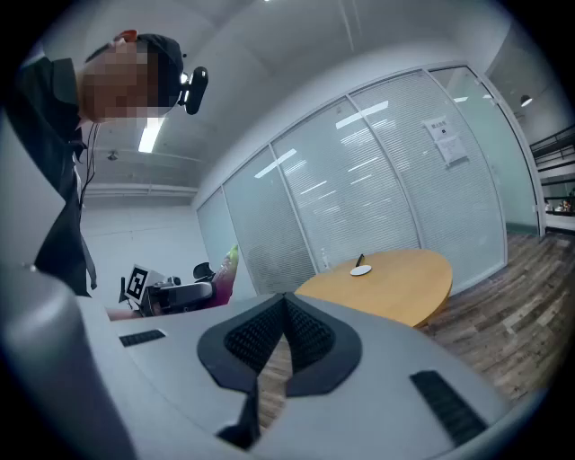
Checking the table @ (x=395, y=278) against point (x=355, y=162), the farther from the camera turns out to be point (x=355, y=162).
The distance between the camera and point (x=261, y=165) comes out to 1.68 meters.
The distance between the camera and point (x=292, y=201) comes out to 1.51 meters.
The camera is separated from point (x=175, y=238) by 2.20 meters.
Measured from the camera, the farther of point (x=172, y=166) and point (x=200, y=126) is point (x=172, y=166).
Looking through the camera, point (x=213, y=199) is about 2.26 meters away.
